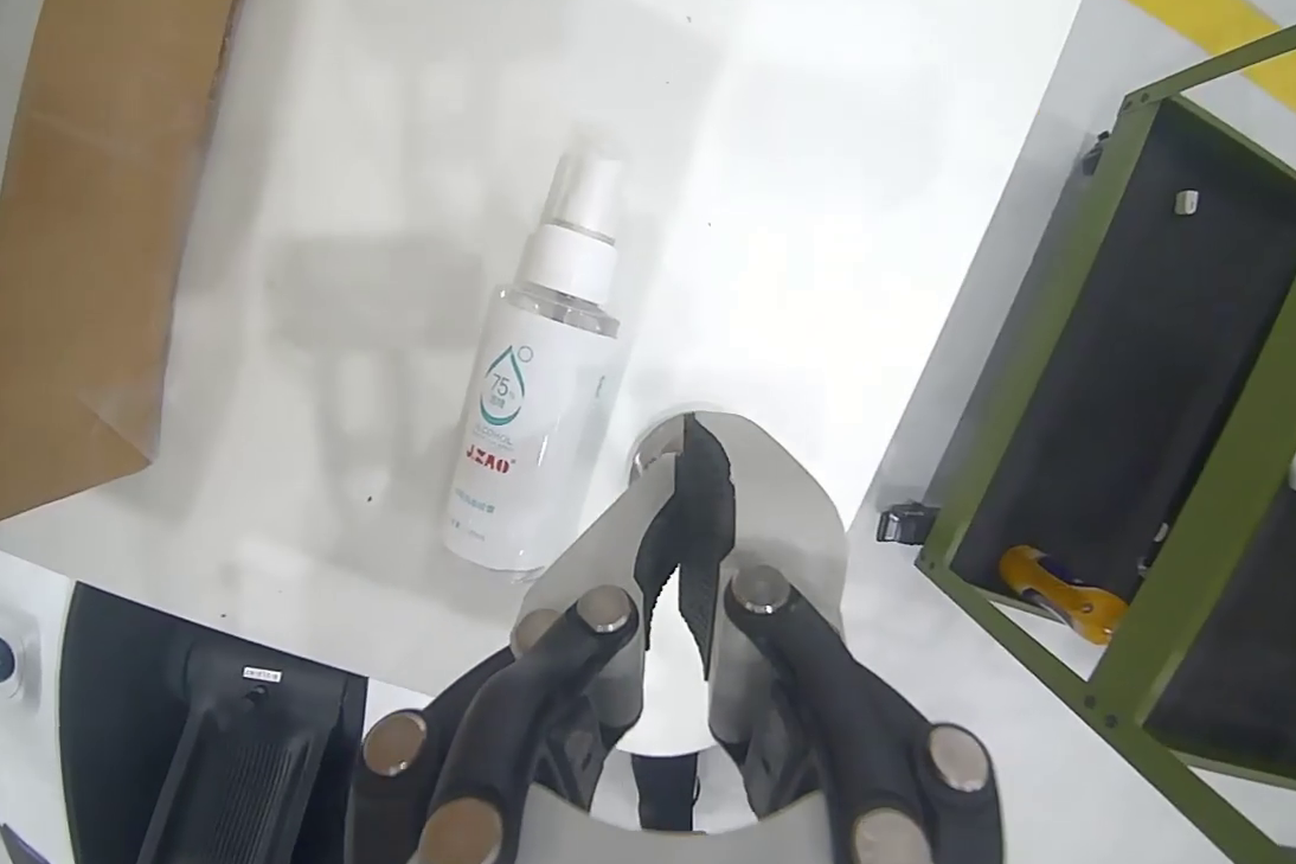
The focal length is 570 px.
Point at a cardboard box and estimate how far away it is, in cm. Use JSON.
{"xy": [61, 390], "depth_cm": 16.1}
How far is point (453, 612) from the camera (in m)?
0.231
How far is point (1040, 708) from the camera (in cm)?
101.1
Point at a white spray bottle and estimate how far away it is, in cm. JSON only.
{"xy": [550, 338], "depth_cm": 16.9}
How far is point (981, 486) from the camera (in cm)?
73.9
